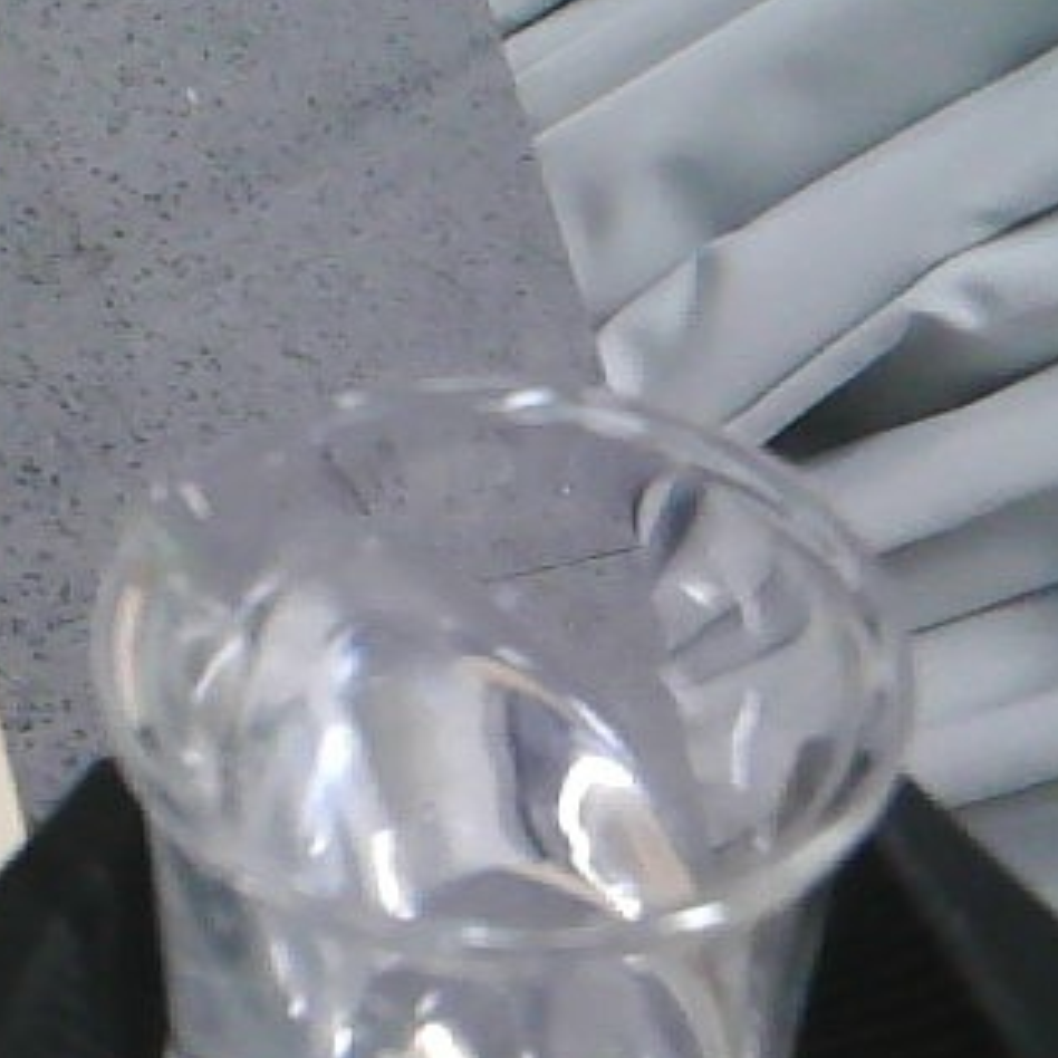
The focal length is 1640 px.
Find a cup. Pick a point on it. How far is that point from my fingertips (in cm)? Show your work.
Where the fingertips would meet: at (511, 871), depth ≈ 11.7 cm
Cup: at (507, 688), depth ≈ 12.5 cm
Ahead = object depth - fingertip depth = 12.5 - 11.7 = 0.8 cm
Right of the fingertips ≈ 0.0 cm
Down from the fingertips ≈ -1.2 cm
Distance = √(ahead² + right² + down²) = √(0.8² + 0.0² + (-1.2)²) = 1.4 cm
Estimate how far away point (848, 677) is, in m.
0.098
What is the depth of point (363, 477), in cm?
12.2
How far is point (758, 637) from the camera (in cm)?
11.0
